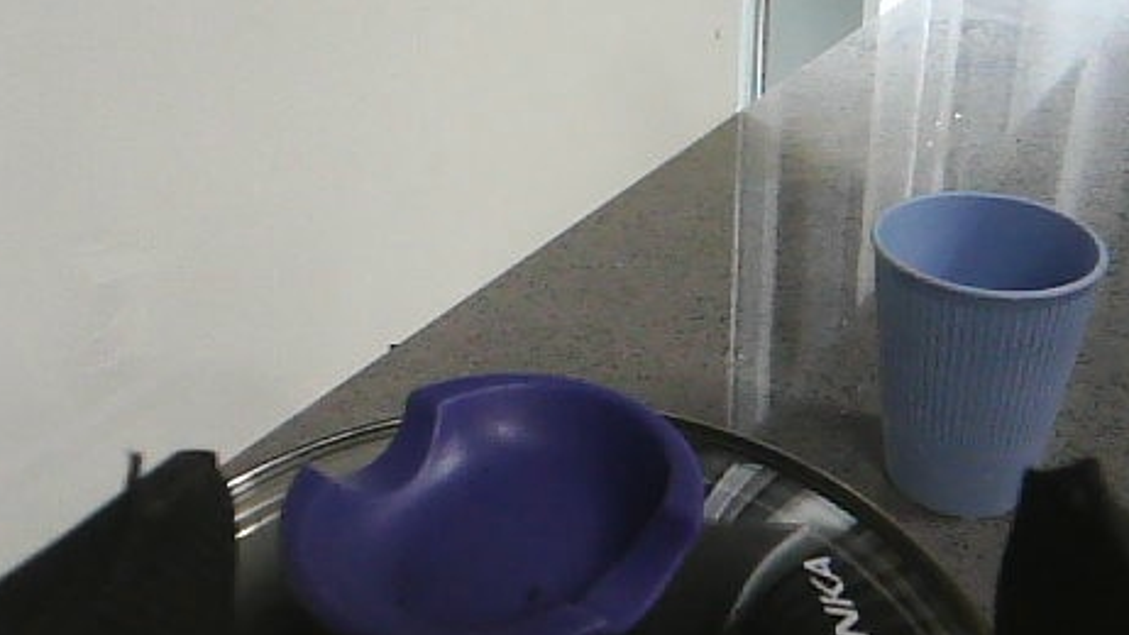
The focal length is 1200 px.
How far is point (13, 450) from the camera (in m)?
0.414
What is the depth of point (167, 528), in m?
0.093
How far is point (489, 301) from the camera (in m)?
0.615
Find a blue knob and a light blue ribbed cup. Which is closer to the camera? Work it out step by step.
Blue knob: at (492, 521), depth ~ 18.3 cm
Light blue ribbed cup: at (981, 348), depth ~ 42.7 cm
Compare the depths: 18.3 < 42.7
Answer: blue knob
